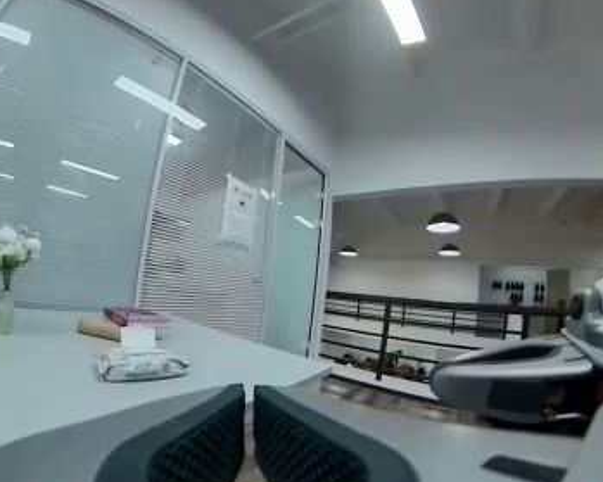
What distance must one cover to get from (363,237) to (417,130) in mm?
2221

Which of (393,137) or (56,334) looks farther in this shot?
(393,137)

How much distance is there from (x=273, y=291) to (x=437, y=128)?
2.637 meters

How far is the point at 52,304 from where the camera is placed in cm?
81.0

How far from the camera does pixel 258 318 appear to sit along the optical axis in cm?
207.5

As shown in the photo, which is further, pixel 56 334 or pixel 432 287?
pixel 432 287

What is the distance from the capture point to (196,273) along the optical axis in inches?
60.61

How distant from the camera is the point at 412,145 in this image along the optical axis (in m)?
3.014

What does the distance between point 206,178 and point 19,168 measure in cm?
108.8

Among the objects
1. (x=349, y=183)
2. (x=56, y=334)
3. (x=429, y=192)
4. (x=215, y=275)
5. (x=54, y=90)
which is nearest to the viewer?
(x=56, y=334)

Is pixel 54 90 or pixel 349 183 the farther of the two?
pixel 349 183

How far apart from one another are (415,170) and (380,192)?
471 millimetres

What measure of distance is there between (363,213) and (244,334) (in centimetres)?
334.8

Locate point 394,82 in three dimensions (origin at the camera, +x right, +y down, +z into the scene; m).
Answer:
(1.294, -2.096, 3.217)

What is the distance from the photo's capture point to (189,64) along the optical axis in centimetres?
151.8

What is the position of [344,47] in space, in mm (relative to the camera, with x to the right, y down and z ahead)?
(582, -2256, 2742)

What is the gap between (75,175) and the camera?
0.925 m

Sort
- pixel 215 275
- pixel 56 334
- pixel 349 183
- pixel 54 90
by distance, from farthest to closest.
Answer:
1. pixel 349 183
2. pixel 215 275
3. pixel 54 90
4. pixel 56 334

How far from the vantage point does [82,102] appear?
932 millimetres

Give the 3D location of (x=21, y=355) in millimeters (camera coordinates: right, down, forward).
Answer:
(-617, 256, 345)

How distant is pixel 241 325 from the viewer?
1.892 m

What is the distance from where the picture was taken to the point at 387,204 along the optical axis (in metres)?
4.574

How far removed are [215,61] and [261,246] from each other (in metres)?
1.528
